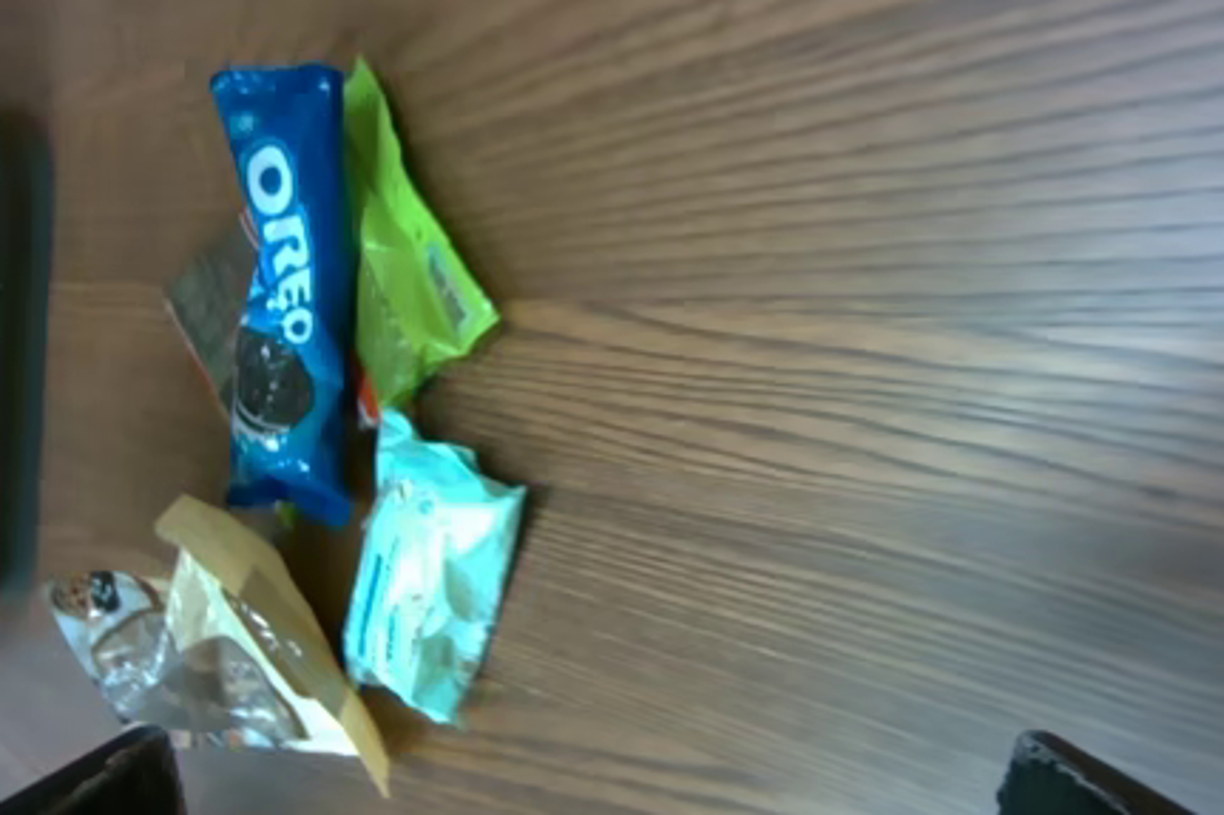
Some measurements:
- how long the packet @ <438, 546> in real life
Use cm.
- 10.9 cm, roughly.
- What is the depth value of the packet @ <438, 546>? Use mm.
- I'd say 375 mm.
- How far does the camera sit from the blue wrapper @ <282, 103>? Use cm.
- The depth is 37.3 cm.
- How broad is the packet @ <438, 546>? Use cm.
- Something like 6.3 cm.
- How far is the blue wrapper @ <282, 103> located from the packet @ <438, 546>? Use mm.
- It's about 191 mm.
